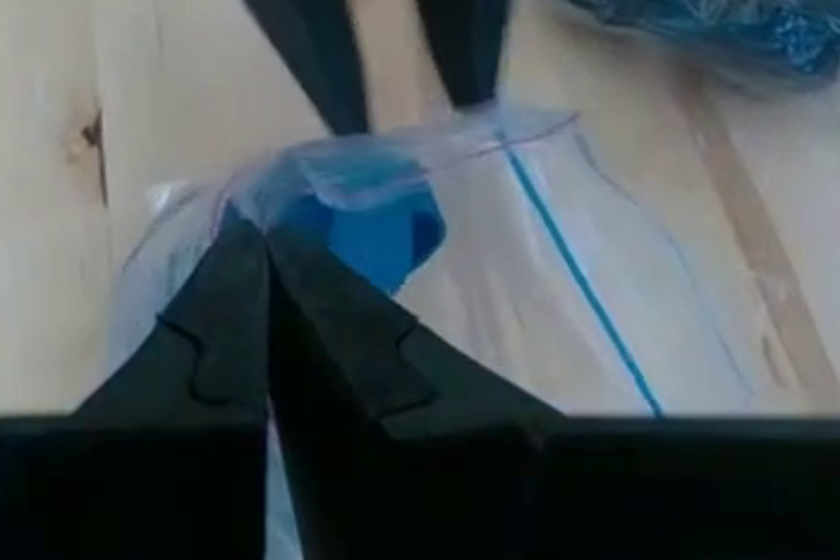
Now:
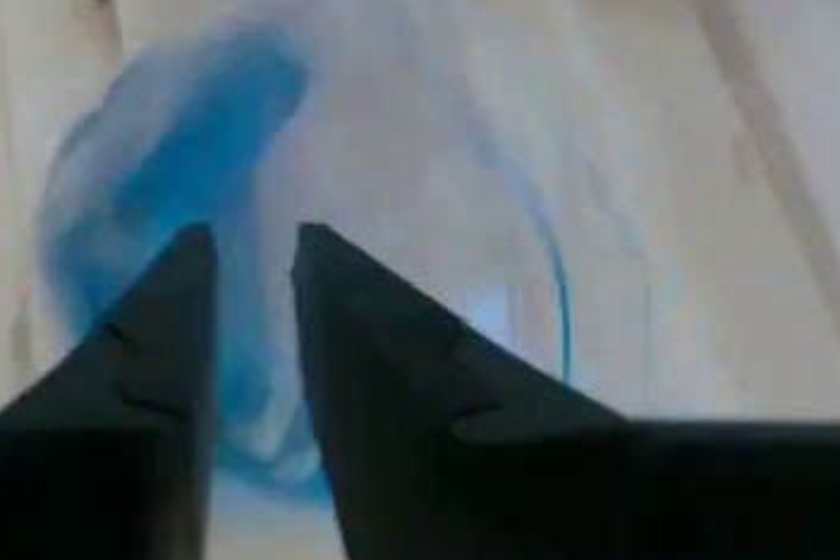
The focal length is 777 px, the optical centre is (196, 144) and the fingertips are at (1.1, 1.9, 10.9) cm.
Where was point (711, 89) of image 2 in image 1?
[735, 273]
